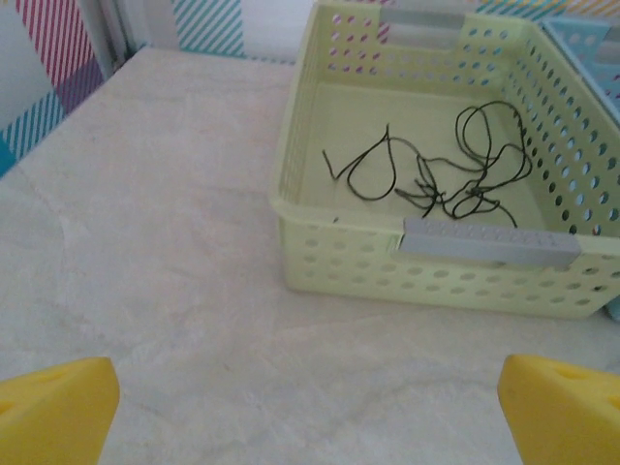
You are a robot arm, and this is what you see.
measured depth of the blue basket at (588,43):
36.1 cm.
the green basket at (350,246) left-right offset from the fingertips:
Right by 2.3 cm.
the blue basket at (588,43) lateral position vs fingertips:
Right by 27.2 cm.
forward reach from the fingertips to the green basket at (350,246):
10.3 cm.
